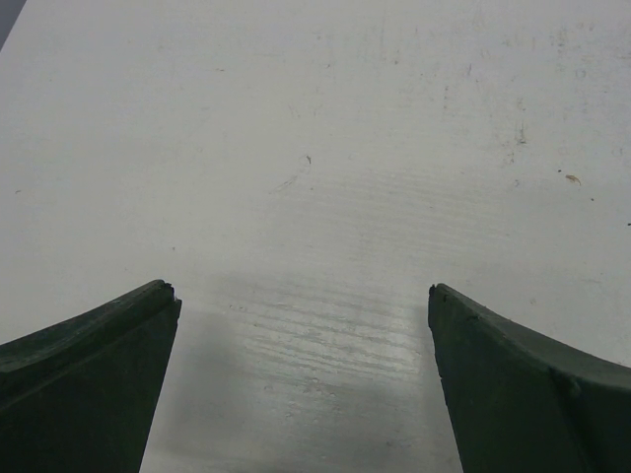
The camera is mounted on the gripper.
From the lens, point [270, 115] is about 8.4 inches away.
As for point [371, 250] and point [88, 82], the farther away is point [88, 82].
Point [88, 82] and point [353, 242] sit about 6.9 inches from each other.
